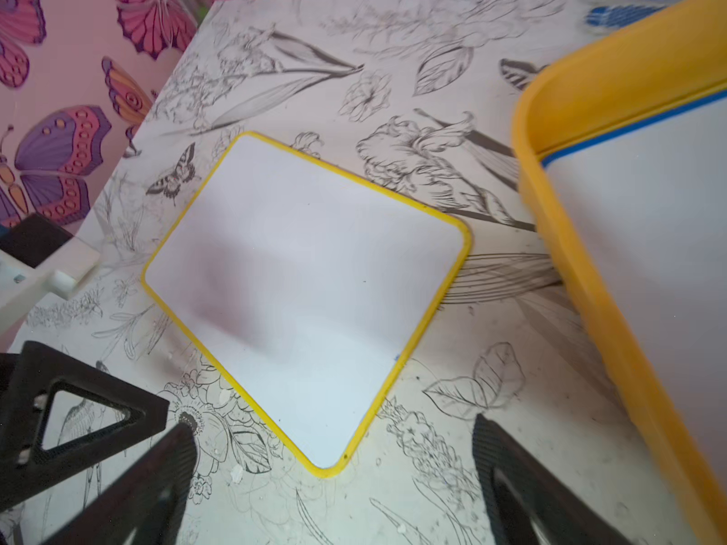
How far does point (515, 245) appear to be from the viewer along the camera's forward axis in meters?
0.243

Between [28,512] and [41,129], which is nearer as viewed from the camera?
[28,512]

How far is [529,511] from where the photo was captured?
7.6cm

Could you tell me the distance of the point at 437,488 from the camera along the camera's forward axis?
206 millimetres

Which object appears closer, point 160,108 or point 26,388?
point 26,388

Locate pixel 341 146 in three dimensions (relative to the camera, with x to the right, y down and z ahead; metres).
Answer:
(-0.024, -0.123, 0.319)

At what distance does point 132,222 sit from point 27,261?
244 millimetres

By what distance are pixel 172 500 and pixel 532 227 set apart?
0.846 feet

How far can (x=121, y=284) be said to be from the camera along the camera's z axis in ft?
1.125

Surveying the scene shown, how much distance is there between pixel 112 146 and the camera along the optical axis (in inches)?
18.62

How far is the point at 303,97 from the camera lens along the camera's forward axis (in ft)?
1.175

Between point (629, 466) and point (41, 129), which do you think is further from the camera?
point (41, 129)

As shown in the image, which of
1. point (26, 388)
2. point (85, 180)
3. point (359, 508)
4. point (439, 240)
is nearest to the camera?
point (26, 388)

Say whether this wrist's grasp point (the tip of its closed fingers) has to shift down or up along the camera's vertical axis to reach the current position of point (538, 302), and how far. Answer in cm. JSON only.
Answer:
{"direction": "up", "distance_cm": 3.0}

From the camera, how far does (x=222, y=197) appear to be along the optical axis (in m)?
0.342

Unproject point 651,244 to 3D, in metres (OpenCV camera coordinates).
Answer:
(0.175, -0.016, 0.207)

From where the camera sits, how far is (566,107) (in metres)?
0.216

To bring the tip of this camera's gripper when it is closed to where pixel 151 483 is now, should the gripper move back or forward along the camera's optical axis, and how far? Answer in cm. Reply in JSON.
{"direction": "back", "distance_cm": 2.6}

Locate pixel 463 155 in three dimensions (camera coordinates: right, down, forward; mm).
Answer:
(86, -96, 278)

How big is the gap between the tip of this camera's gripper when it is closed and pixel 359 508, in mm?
155

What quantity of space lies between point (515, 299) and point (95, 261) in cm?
29.0

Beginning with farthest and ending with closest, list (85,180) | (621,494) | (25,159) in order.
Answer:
(85,180) > (25,159) > (621,494)

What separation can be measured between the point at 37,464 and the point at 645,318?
0.325m

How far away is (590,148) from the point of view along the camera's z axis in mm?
228

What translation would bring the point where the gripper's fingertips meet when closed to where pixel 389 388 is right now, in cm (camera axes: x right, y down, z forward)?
(2.7, 3.1, 13.6)

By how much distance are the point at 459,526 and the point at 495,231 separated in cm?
18.8

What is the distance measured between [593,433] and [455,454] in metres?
0.080
